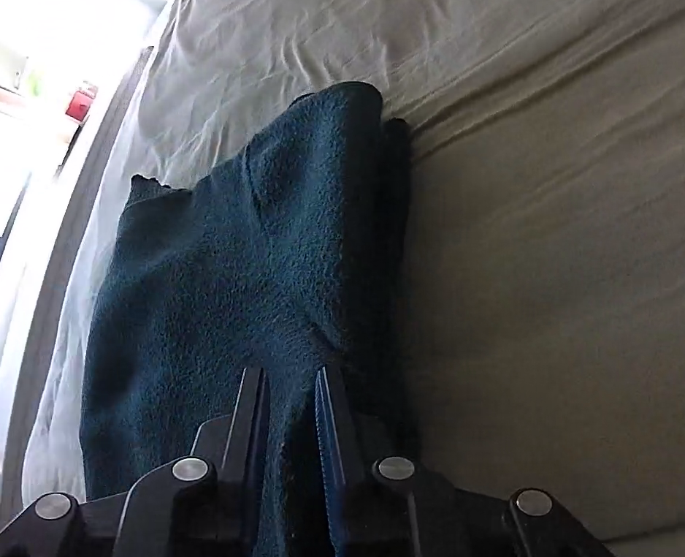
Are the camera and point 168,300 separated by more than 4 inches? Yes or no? Yes
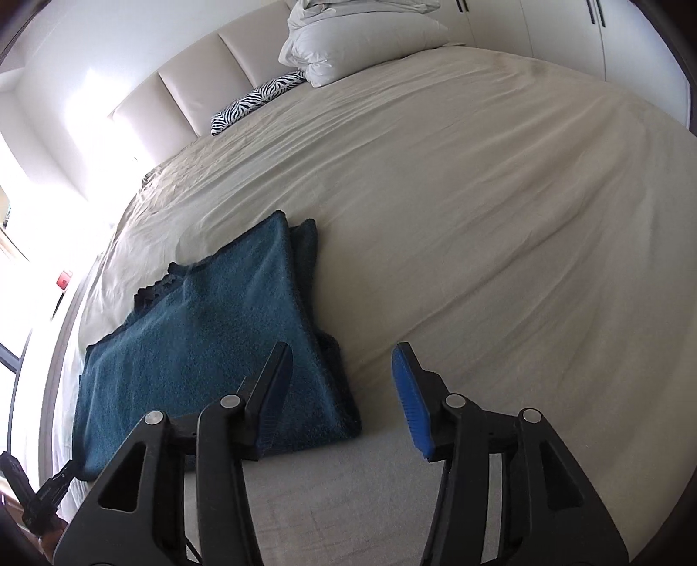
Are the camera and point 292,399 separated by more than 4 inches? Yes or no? Yes
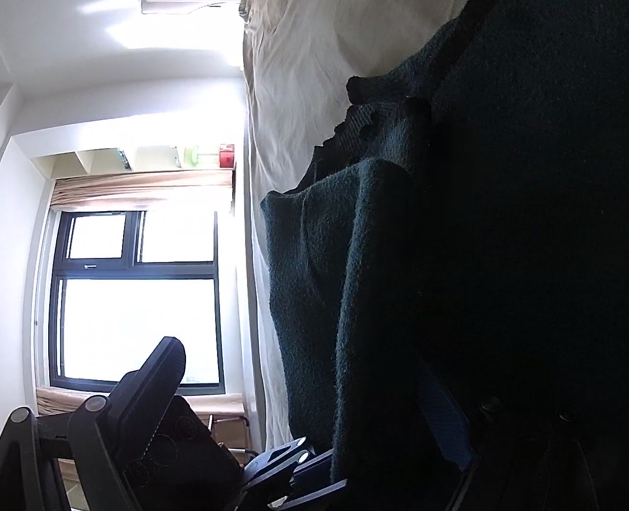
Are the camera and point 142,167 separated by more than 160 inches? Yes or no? No
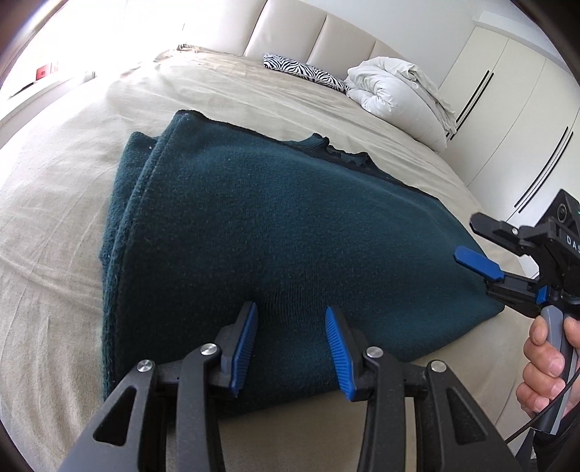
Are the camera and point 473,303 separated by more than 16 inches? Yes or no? No
